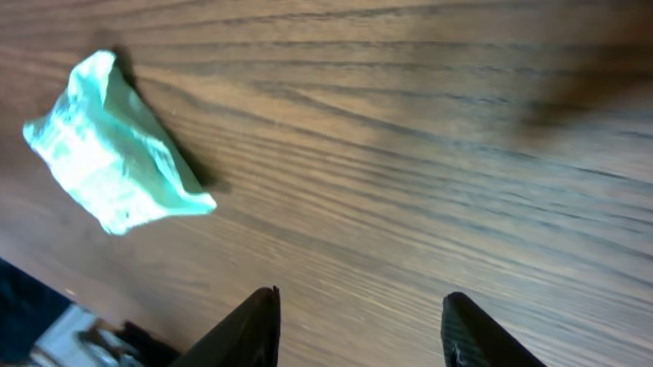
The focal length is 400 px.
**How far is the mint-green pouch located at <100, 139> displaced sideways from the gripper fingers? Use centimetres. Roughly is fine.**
11 centimetres left

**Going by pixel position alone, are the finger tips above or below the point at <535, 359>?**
above

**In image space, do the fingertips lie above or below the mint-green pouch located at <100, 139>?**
below

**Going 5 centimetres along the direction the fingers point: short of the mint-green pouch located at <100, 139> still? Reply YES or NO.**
YES

